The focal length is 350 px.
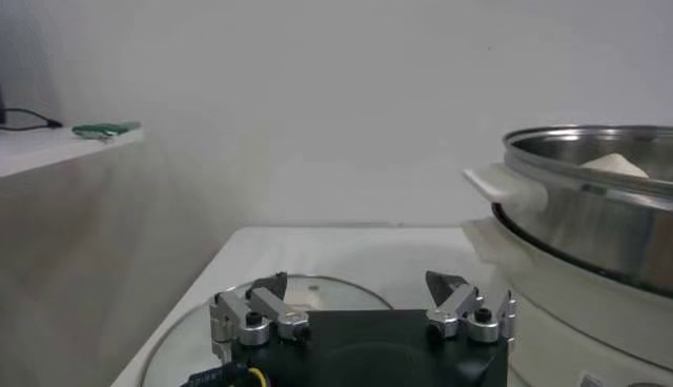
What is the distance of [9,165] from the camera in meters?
0.347

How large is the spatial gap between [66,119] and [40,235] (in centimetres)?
26.9

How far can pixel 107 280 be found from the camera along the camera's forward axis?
75.4cm

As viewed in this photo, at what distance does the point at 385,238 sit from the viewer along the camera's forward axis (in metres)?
0.630

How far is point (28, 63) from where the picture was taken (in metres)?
0.611

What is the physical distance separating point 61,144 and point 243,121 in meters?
0.276

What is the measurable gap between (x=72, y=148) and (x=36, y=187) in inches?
15.57

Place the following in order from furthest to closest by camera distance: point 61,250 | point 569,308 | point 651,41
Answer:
point 61,250 > point 651,41 > point 569,308

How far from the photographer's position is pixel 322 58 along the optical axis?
1.914 ft

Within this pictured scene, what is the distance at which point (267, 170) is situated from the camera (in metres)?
0.656

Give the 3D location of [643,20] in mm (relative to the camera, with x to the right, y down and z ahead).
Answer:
(478, -277, 540)

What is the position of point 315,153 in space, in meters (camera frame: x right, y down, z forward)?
(-0.044, -0.081, 0.640)

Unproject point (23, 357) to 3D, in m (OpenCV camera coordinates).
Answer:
(-0.776, 0.392, 0.842)

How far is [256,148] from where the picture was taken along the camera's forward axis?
2.108ft

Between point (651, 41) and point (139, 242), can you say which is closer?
point (651, 41)

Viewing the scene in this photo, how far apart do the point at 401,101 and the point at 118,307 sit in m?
0.761

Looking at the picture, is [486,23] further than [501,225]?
Yes

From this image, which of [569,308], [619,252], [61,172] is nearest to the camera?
[619,252]

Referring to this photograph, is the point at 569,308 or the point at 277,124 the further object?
the point at 277,124

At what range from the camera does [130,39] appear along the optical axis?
0.590m

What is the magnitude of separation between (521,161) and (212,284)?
0.426m

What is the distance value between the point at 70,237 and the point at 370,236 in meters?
0.631

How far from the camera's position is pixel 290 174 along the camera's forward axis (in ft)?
2.152
